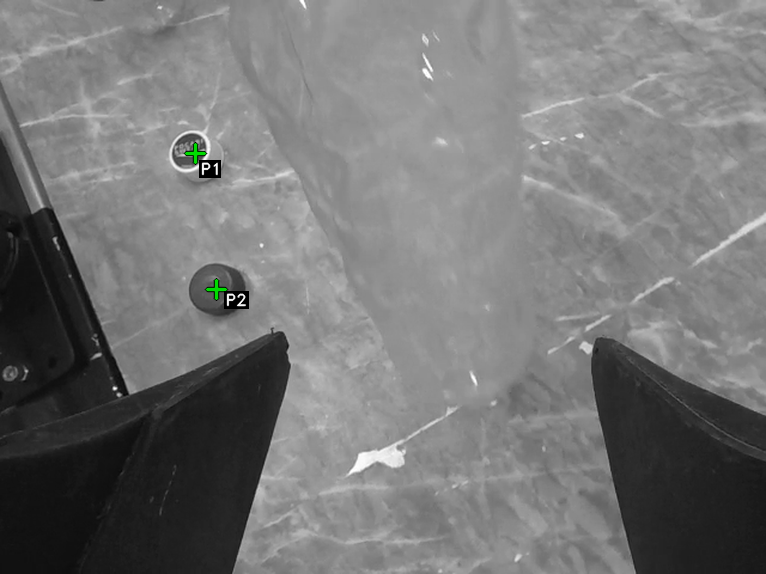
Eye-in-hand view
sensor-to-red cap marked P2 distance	315 millimeters.
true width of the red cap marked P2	34 millimeters.
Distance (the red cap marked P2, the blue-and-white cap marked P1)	91 millimeters.
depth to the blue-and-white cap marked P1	331 millimeters.
